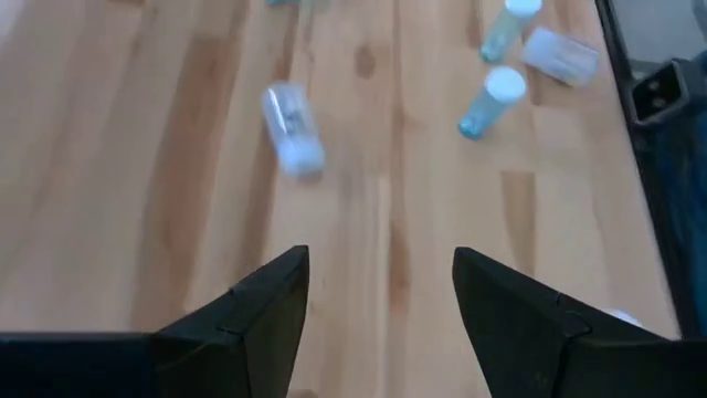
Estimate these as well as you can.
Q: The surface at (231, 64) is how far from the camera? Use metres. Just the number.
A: 0.299
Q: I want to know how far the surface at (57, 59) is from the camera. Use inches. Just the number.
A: 10.9
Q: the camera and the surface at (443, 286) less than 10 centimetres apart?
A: no
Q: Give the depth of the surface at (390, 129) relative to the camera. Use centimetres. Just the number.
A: 30.0
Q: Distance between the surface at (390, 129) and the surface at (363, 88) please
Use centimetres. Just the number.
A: 4.5
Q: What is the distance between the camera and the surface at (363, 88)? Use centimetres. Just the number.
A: 31.0
